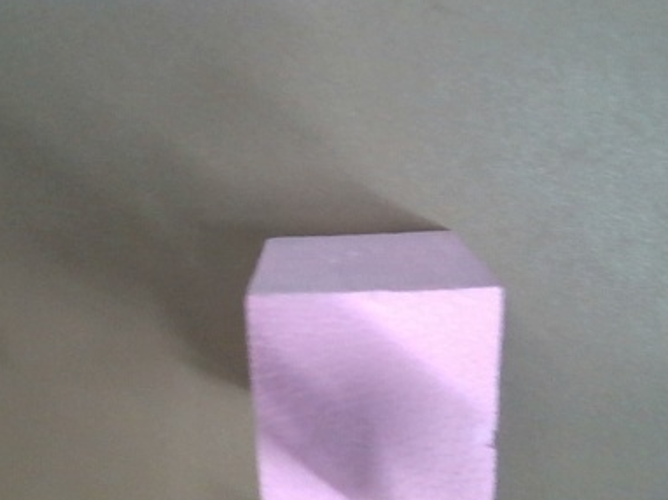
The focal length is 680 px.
closer one? point (212, 453) / point (651, 67) Answer: point (651, 67)
which one is more distant point (77, 488) or point (336, 86) Answer: point (77, 488)
Quick check: how far is point (336, 86) from point (611, 233)? Answer: about 9.6 centimetres
Please verify whether the lens is less than 26 centimetres from point (228, 156). Write 1 for yes and 0 for no. Answer: 1
What's the camera depth reading for point (264, 186)? Answer: about 21.2 centimetres
In this picture, how far from the camera is point (611, 233)? Answer: about 21.6 centimetres
Tell me how far it is between point (212, 453) and point (651, 67). Answer: about 18.6 centimetres
